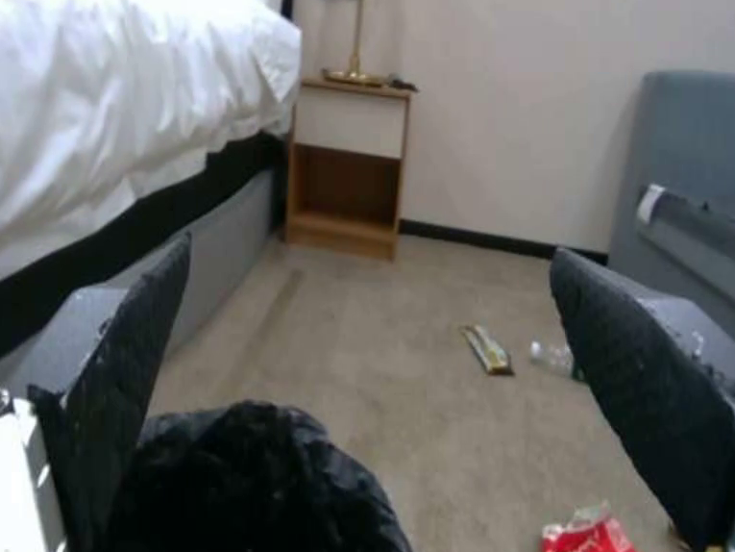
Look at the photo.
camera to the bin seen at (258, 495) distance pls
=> Around 1.2 feet
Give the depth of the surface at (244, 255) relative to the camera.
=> Around 4.5 feet
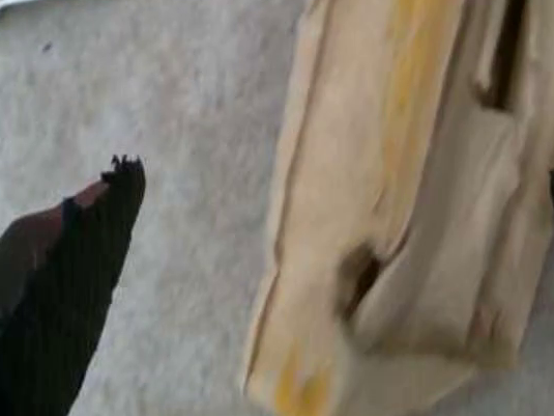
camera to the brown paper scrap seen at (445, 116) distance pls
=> Around 0.4 feet
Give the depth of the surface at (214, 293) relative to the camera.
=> Around 0.7 feet
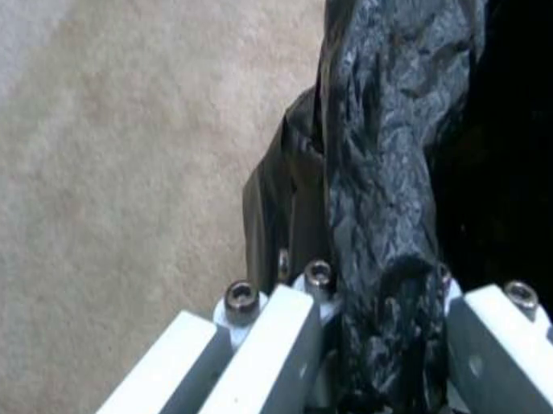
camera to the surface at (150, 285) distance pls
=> Around 1.3 feet
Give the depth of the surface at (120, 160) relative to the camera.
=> Around 1.5 feet
